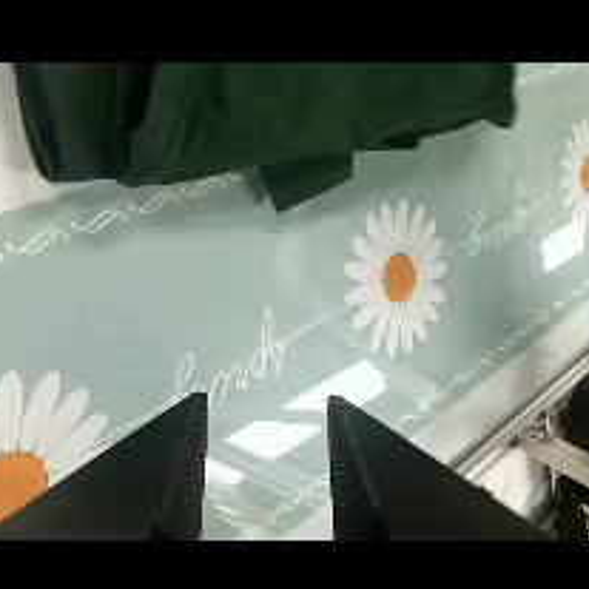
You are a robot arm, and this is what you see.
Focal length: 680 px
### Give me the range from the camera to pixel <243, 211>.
About 0.421 metres.

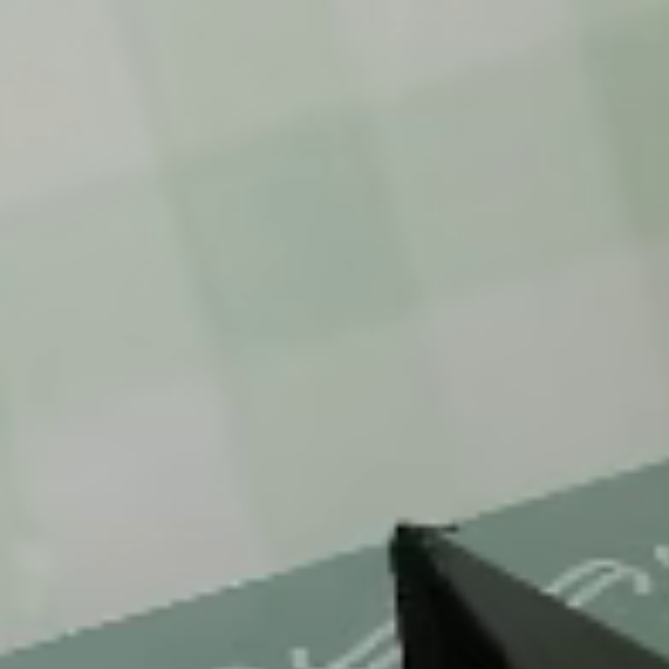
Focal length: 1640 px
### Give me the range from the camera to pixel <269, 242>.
About 0.295 metres.

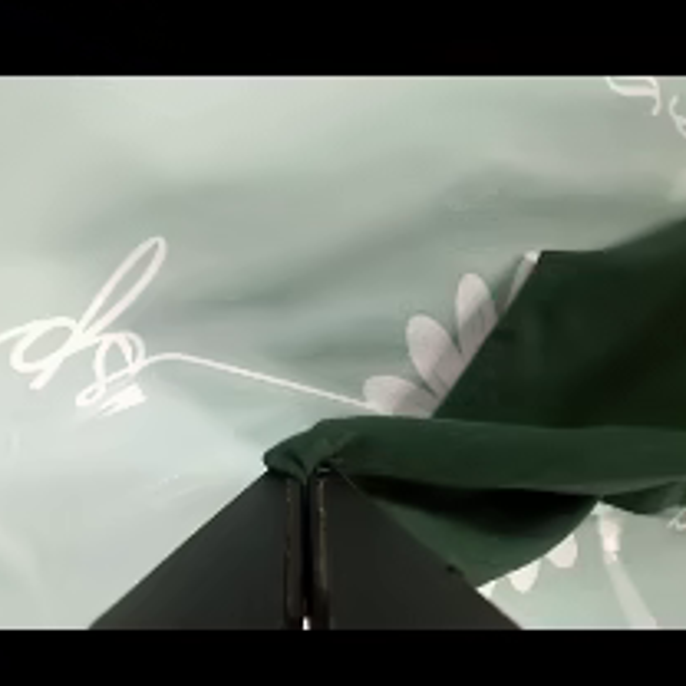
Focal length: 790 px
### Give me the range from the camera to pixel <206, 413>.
About 0.208 metres.

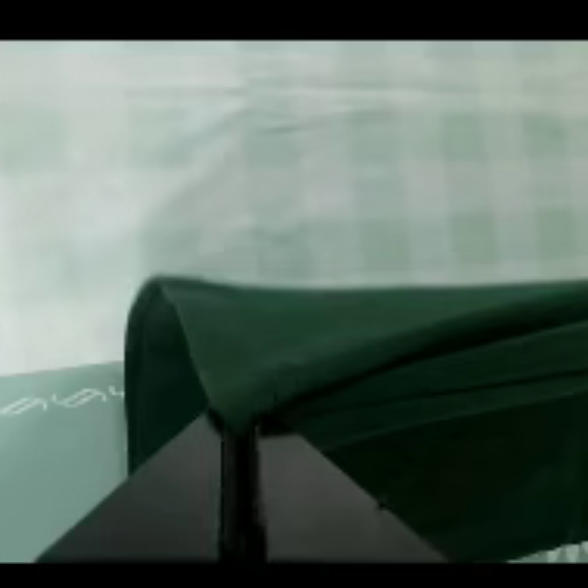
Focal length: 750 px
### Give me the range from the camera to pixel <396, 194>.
About 0.532 metres.

